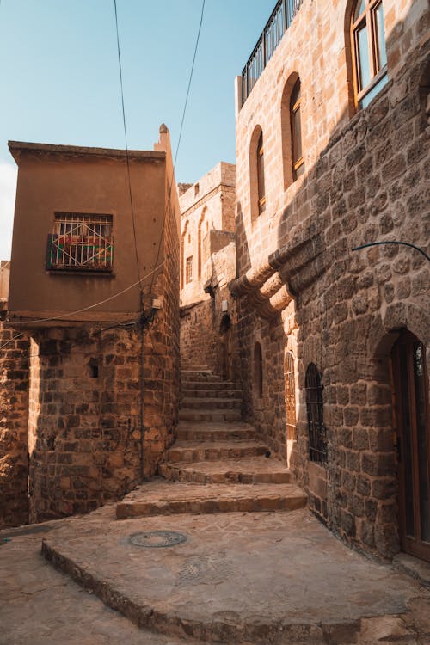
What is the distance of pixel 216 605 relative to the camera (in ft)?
12.0

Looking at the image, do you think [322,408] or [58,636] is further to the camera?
[322,408]

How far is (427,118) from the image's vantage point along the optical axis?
3967mm

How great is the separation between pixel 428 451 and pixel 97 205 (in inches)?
262

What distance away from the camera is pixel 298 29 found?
277 inches

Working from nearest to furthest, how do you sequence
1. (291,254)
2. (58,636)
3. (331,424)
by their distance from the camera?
1. (58,636)
2. (331,424)
3. (291,254)

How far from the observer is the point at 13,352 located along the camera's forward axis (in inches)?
409

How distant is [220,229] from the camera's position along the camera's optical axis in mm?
21375

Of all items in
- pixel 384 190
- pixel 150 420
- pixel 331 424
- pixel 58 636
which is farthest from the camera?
pixel 150 420

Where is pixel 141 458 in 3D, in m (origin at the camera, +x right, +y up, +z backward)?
(-1.20, -2.22, -8.10)

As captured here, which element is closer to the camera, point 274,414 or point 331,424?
point 331,424

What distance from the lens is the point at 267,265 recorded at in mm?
7574

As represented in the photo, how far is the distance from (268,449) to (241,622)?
208 inches

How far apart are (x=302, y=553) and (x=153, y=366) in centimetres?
441

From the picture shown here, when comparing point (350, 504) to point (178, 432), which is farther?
point (178, 432)

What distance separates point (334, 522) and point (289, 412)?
227 centimetres

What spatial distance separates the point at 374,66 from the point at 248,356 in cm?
612

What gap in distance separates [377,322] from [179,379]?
23.6 ft

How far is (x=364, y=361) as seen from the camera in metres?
4.82

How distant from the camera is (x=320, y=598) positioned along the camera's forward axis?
370cm

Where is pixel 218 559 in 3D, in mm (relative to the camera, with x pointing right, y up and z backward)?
(28, -2236, -4688)

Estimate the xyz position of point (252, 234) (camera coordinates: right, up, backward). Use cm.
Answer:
(68, 161, -907)

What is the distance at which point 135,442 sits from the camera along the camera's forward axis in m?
8.16
